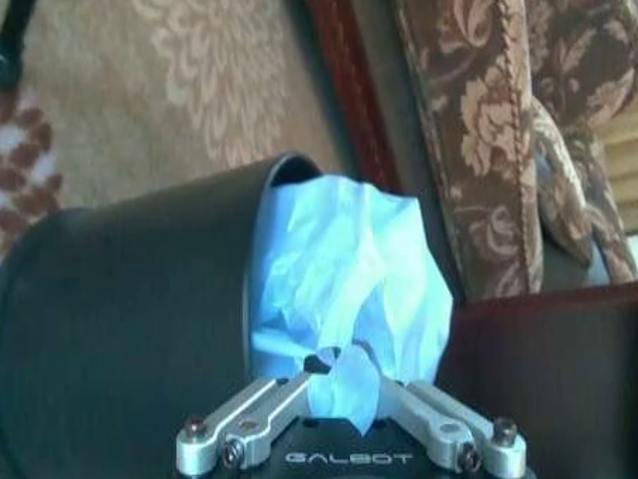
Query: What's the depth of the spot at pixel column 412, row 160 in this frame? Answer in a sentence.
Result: In camera coordinates, the spot at pixel column 412, row 160 has a depth of 106.7 centimetres.
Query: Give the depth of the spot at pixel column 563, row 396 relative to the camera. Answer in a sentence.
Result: The spot at pixel column 563, row 396 appears at a camera distance of 74.8 centimetres.
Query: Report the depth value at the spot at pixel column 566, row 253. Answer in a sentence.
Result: The camera is separated from the spot at pixel column 566, row 253 by 131.6 centimetres.
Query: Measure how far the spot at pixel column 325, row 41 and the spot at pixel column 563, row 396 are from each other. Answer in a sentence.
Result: As the crow flies, the spot at pixel column 325, row 41 to the spot at pixel column 563, row 396 is 65.2 centimetres.
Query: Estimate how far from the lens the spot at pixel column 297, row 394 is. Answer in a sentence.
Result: The camera depth at the spot at pixel column 297, row 394 is 16.1 centimetres.
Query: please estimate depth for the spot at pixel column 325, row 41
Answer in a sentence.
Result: The spot at pixel column 325, row 41 is at a depth of 93.5 centimetres.
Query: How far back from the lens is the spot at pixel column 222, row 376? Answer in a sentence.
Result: In this image, the depth of the spot at pixel column 222, row 376 is roughly 28.5 centimetres.
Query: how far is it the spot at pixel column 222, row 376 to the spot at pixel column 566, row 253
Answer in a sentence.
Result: The segment joining the spot at pixel column 222, row 376 and the spot at pixel column 566, row 253 has a length of 128.6 centimetres.
